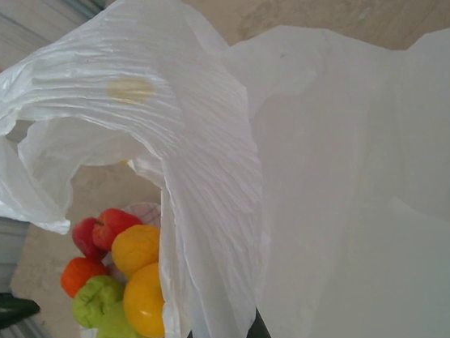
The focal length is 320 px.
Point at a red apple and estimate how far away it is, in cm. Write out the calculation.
Position in the image: (83, 230)
Opposite edges: (81, 220), (94, 260)
Span in pixels = √((94 - 81)² + (260 - 220)²) = 42 px
Actual span ≈ 6.0 cm
Depth = focal length · actual span / span in pixels = 320 · 6.0 / 42 = 45.7 cm
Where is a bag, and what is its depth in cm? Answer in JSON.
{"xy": [315, 158], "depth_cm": 32.3}
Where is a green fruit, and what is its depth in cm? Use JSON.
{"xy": [103, 291], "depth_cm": 41.3}
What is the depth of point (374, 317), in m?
0.263
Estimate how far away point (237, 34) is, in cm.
44.4
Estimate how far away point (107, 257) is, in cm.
47.9
